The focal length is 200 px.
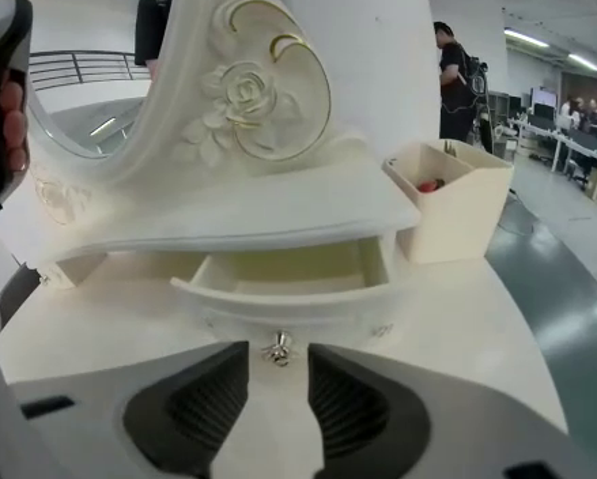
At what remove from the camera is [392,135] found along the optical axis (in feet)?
0.783

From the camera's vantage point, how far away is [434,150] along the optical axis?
211mm

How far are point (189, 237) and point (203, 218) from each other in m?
0.030

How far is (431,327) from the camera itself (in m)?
0.149

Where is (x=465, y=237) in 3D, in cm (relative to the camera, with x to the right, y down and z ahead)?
(17.2, -0.3, 18.2)

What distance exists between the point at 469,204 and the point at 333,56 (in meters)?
0.208

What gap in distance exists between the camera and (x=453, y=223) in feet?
0.574

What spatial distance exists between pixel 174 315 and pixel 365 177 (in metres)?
0.248

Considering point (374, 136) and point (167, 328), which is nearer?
point (167, 328)

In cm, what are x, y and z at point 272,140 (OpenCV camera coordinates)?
(-2.8, -11.3, 22.1)

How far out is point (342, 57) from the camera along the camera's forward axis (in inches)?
7.35

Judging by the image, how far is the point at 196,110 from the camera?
0.203 metres

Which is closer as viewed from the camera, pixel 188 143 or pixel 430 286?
pixel 430 286

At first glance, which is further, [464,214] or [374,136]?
[374,136]

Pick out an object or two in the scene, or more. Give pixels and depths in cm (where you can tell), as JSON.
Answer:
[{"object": "small drawer", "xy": [290, 286]}, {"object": "white dressing table", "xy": [465, 306], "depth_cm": 15.5}, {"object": "mirror", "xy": [104, 70]}]

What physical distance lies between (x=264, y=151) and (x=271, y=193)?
6.9 cm

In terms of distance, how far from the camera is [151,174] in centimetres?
24.8

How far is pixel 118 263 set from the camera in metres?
0.312
